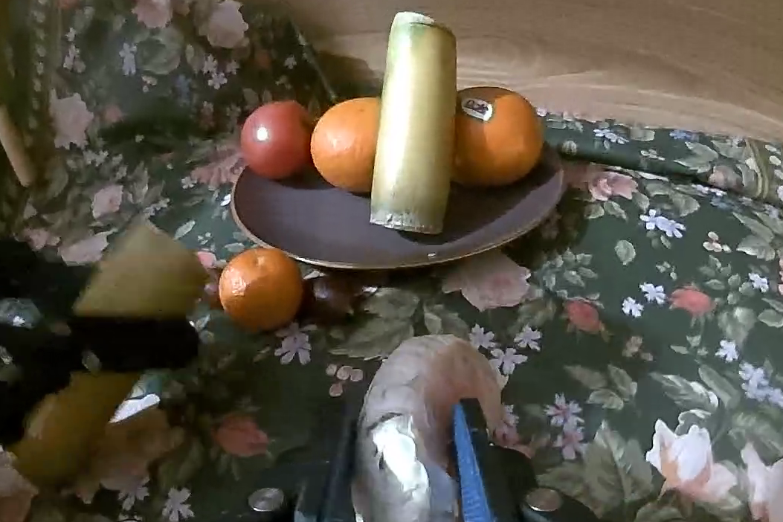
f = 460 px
which way does the small loose mandarin need to move to get to the yellowish-green cut cane segment? left or right?
A: left
B: right
B: right
Does the small loose mandarin come in narrower than 2cm?
A: Yes
B: No
B: No
Given the location of the red apple seen at (276, 138), what camera-frame translation (left/right, up/down, forward/back) would bring the dark red-brown round fruit seen at (334, 297) to it?
A: right by 4.3cm, down by 9.4cm and forward by 4.6cm
B: left by 4.3cm, up by 9.4cm and forward by 4.6cm
C: left by 4.3cm, down by 9.4cm and forward by 4.6cm
D: right by 4.3cm, up by 9.4cm and forward by 4.6cm
B: left by 4.3cm, up by 9.4cm and forward by 4.6cm
Camera directions only: what left/right, up/down and forward/back move takes the round dark brown plate seen at (301, 226) to the yellowish-green cut cane segment seen at (416, 122)?
A: left by 6.1cm, down by 4.4cm and back by 3.7cm
B: right by 6.1cm, down by 4.4cm and back by 3.7cm
C: right by 6.1cm, up by 4.4cm and back by 3.7cm
D: left by 6.1cm, up by 4.4cm and back by 3.7cm
C: right by 6.1cm, up by 4.4cm and back by 3.7cm
To land on the red apple, should the small loose mandarin move up or down on screen?
A: down
B: up
B: up
